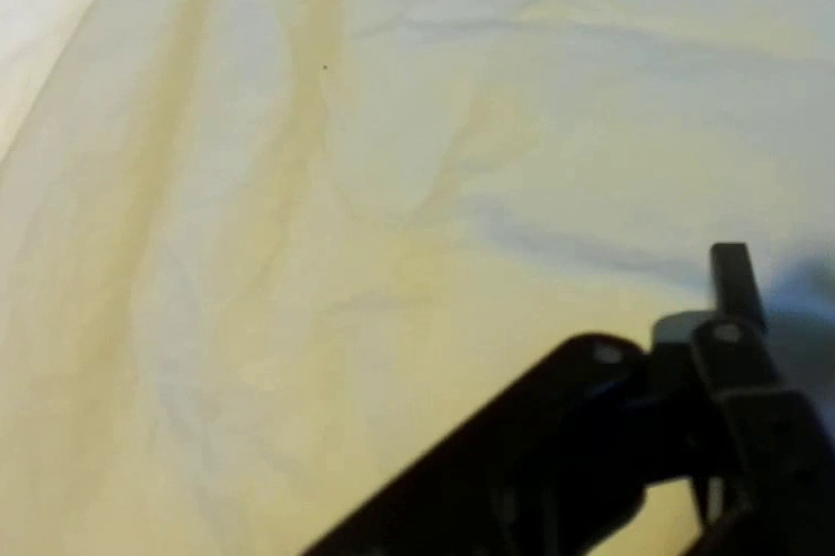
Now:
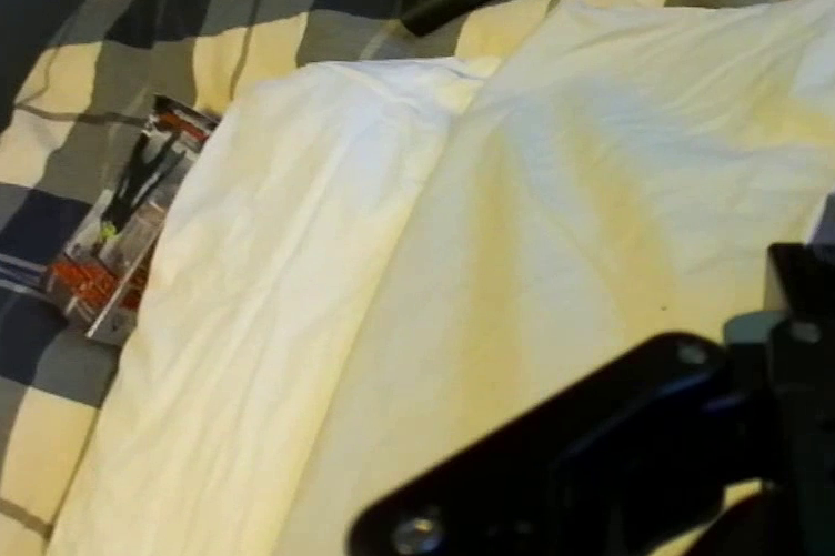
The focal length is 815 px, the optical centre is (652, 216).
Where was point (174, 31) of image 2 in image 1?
out of view
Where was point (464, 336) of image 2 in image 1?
[158, 78]
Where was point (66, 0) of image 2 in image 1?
out of view
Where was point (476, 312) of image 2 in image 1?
[173, 55]
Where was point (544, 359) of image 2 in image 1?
[212, 105]
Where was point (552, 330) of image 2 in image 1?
[227, 78]
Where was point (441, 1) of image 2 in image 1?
out of view
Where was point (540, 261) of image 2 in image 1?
[233, 9]
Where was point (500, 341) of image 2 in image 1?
[181, 84]
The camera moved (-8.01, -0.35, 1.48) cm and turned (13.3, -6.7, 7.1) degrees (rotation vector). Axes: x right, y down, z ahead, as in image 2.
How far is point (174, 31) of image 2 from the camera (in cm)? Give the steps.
In image 1: out of view, so can't triangulate
Estimated depth ≈ 72.5 cm
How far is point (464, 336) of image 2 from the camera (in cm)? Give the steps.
In image 1: (158, 78)
Lens distortion: small
Without the rotation = (158, 78) rotated by (-13.3, 6.7, -7.1) degrees = (281, 323)
Parallax in x = 281 - 464 = -183 px
Pixels from centre = 281 - 652 = -371 px
Depth = (focal length × move right - pixels from centre × move ahead) / parallax = (815 × (-8.01) - (-371) × 1.48) / (-183) = (-6528.15 - (-549.08)) / (-183) = -5979.07 / (-183) = 32.7 cm
